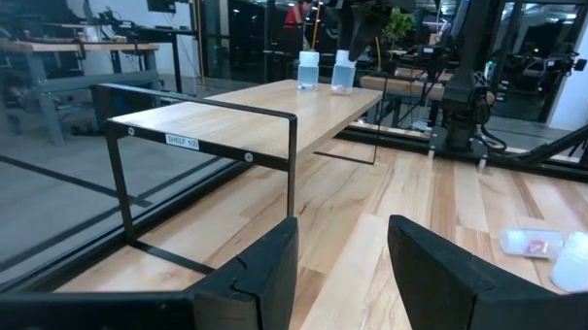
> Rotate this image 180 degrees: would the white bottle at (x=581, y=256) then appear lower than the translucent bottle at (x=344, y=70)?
no
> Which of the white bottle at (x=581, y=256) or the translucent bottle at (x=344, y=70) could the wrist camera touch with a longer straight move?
the translucent bottle
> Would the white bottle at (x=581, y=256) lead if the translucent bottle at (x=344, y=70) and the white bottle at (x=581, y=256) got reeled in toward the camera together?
yes
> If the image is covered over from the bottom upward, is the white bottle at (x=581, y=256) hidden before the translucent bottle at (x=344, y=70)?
yes
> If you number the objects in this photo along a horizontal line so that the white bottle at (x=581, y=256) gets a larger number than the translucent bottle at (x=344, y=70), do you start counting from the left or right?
left
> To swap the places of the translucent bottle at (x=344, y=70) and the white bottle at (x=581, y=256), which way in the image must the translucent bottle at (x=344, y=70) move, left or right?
right
